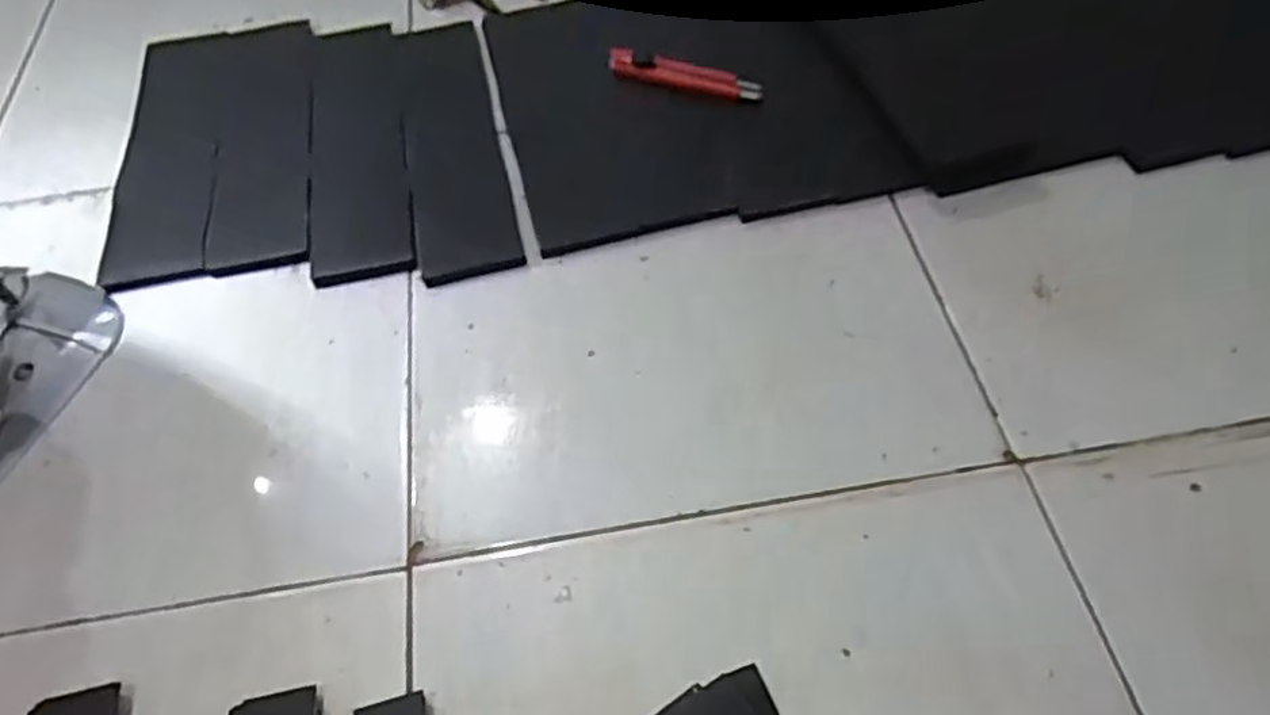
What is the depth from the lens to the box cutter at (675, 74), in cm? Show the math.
Opposite edges: (608, 58), (763, 94)
Real size across the line of sight: about 14.6 cm
Size in pixels = sqrt((763 - 608)^2 + (94 - 58)^2) = 159 px
Focal length: about 810 px
Depth = focal length * real size / size in pixels = 810 * 14.6 / 159 = 74.4 cm
